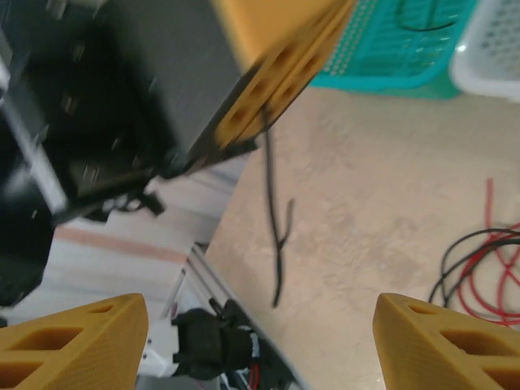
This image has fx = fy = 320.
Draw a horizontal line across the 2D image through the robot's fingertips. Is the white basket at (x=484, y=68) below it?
No.

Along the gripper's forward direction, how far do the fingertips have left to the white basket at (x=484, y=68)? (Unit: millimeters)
About 249 millimeters.

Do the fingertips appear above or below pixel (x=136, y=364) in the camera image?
Above.

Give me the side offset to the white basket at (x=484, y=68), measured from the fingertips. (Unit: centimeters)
20.7 centimeters to the right.

